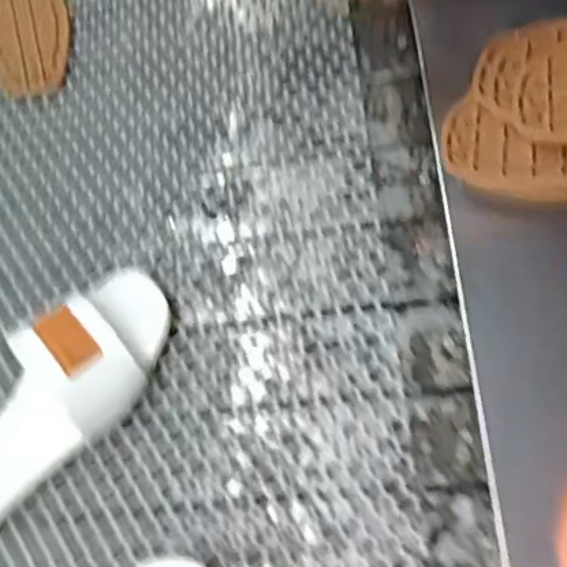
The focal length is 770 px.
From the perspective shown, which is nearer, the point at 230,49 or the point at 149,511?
the point at 149,511

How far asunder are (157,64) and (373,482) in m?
0.411

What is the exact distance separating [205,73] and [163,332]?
0.791ft

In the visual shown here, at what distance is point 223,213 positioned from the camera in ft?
2.069

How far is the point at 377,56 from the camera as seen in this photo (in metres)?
0.650

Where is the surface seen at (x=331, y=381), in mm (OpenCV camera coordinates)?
(35, 72, 564)

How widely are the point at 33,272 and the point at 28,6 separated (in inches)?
10.80

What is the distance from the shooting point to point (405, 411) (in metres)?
0.546

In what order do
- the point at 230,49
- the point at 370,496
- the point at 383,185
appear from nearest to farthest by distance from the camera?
1. the point at 370,496
2. the point at 383,185
3. the point at 230,49

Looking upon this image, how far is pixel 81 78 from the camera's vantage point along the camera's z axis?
27.66 inches

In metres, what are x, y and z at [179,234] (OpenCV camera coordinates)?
(-0.085, -0.040, 0.631)

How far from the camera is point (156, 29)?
70.7 centimetres

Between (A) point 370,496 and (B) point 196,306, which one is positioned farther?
(B) point 196,306

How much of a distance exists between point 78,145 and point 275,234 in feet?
0.670

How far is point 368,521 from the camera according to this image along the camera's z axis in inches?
20.75

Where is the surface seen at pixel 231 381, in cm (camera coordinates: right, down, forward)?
(-3.9, 7.4, 58.3)

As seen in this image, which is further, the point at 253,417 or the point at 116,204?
the point at 116,204

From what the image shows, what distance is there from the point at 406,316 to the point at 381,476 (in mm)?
117

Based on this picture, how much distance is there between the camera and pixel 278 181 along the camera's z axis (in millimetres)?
629

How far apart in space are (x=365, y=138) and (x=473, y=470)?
270 millimetres

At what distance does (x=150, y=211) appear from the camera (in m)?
0.640

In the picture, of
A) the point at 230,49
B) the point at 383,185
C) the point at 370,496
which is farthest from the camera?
the point at 230,49

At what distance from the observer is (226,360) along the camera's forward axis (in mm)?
590
